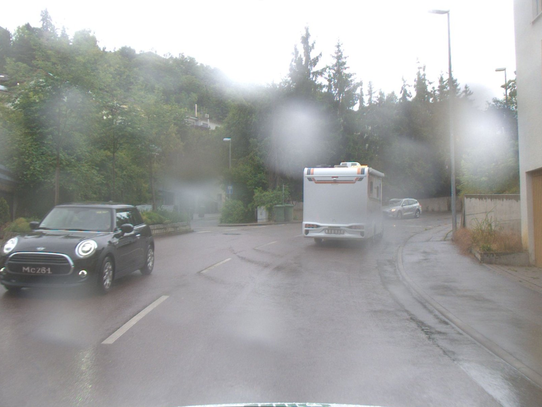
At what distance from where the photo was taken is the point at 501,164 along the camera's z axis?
58.9ft

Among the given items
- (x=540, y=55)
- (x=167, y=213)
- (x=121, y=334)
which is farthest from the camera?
(x=167, y=213)

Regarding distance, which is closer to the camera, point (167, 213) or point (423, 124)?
point (167, 213)

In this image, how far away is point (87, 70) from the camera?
659 inches

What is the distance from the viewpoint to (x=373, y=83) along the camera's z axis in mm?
48910

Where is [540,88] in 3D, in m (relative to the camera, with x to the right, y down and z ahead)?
(6.34, -2.58, 12.98)

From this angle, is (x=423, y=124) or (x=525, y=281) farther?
(x=423, y=124)

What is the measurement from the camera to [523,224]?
48.5 feet

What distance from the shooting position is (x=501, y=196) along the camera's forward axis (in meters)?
16.2

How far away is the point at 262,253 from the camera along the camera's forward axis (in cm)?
1607

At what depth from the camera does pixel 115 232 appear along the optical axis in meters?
9.28

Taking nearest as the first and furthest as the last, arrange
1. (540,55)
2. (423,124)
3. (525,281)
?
(525,281) → (540,55) → (423,124)

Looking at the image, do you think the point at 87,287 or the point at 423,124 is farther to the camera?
the point at 423,124

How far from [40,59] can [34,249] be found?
9.07 metres

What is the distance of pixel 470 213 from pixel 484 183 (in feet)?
5.48

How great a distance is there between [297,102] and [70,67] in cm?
2658

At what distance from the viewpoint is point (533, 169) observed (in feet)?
44.2

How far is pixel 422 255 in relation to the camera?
598 inches

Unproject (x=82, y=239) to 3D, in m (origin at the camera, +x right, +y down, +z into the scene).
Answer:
(-2.91, 0.52, 8.39)

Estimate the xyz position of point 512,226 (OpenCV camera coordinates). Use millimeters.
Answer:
(6777, 606, 15509)

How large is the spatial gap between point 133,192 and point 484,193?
34.7m

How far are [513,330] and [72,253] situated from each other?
245 inches

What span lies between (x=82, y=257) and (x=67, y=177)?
84.9 feet
